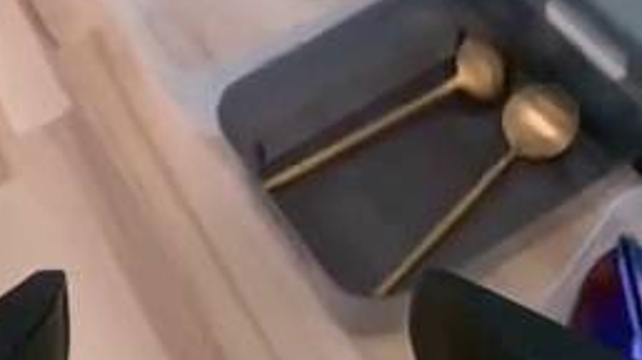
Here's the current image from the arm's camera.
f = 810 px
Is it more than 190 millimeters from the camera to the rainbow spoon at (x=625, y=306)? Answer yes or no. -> Yes
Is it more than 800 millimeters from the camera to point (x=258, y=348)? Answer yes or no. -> No
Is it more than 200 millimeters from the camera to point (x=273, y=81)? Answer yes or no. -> Yes
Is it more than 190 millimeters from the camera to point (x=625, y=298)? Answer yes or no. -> Yes
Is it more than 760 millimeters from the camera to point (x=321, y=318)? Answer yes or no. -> No
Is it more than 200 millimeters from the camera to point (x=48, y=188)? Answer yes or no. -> Yes
